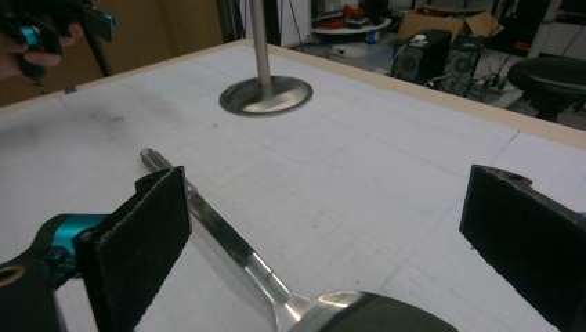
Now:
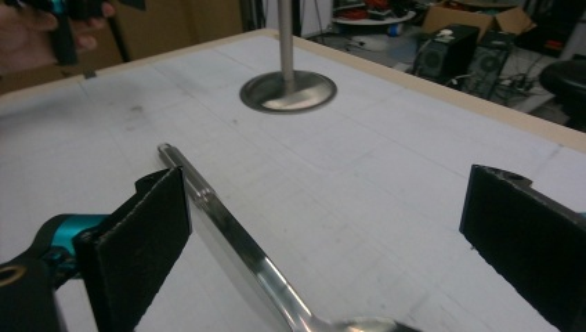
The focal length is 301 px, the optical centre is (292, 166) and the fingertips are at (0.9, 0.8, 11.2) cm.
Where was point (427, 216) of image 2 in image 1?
[398, 200]
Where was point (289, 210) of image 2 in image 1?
[269, 203]
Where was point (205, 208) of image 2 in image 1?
[189, 205]
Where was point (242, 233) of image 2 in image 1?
[224, 226]
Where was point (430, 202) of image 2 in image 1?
[401, 188]
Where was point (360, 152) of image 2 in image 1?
[335, 147]
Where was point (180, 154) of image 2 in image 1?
[162, 158]
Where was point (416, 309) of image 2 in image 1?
[388, 281]
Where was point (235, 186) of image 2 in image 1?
[216, 183]
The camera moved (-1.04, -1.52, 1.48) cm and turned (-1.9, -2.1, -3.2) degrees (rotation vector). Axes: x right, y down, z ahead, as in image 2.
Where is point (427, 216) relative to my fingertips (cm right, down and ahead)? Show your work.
In image 1: (398, 200)
Lens distortion: small
Without the rotation = (398, 200) rotated by (1.9, 2.1, 3.2) degrees = (408, 197)
Parallax in x = 408 - 427 = -19 px
Pixels from centre = 408 - 292 = 116 px
Depth = (focal length · move right - pixels from centre · move ahead) / parallax = (301 · (-1.04) - 116 · 1.48) / (-19) = (-313.04 - 171.68) / (-19) = -484.72 / (-19) = 25.5 cm
Right of the camera ≈ 11.6 cm
Down from the camera ≈ 4.3 cm
From the fingertips = (right, down, depth) - fingertips = (11.6, 4.3, 25.5) - (0.9, 0.8, 11.2) = (10.7, 3.5, 14.3) cm
Between the fingers? no
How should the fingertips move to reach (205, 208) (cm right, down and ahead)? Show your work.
In image 1: (189, 205)
Lens distortion: small
Without the rotation = (189, 205) rotated by (1.9, 2.1, 3.2) degrees = (200, 189)
Parallax in y = 189 - 208 = -19 px
Pixels from centre = 189 - 166 = 23 px
Depth = (focal length · move down - pixels from centre · move ahead) / parallax = (301 · (-1.52) - 23 · 1.48) / (-19) = (-457.52 - 34.04) / (-19) = -491.56 / (-19) = 25.9 cm
Right of the camera = (x - centre x) · depth / focal length = (205 - 292) · 25.9 / 301 = -7.5 cm
Down from the camera = (y - centre y) · depth / focal length = (208 - 166) · 25.9 / 301 = 3.6 cm
From the fingertips = (right, down, depth) - fingertips = (-7.5, 3.6, 25.9) - (0.9, 0.8, 11.2) = (-8.4, 2.8, 14.7) cm
Between the fingers? no
